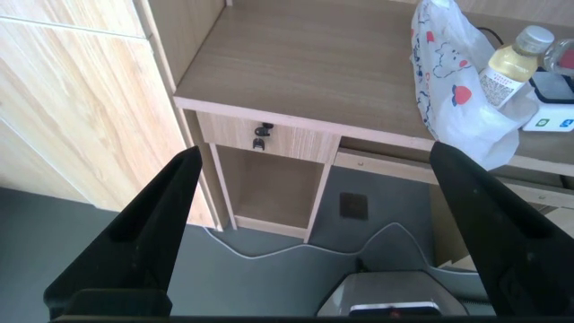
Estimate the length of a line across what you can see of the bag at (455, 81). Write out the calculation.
True size ≈ 29.5 cm
Edges: (411, 32), (516, 149)
Size in the image = sqrt((516 - 411)^2 + (149 - 32)^2) = 157 px
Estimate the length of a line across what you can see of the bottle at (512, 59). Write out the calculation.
True size ≈ 6.2 cm
Edges: (500, 47), (530, 77)
Size in the image = sqrt((530 - 500)^2 + (77 - 47)^2) = 42 px
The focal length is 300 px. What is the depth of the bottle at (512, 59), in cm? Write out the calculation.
Depth = focal length * true size / size in the image = 300 * 6.2 / 42 = 44.3 cm
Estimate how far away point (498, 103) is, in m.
0.473
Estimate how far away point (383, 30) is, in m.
0.695
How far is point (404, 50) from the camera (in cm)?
65.6
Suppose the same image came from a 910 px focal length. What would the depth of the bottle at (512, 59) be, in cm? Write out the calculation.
Depth = focal length * true size / size in the image = 910 * 6.2 / 42 = 134.3 cm
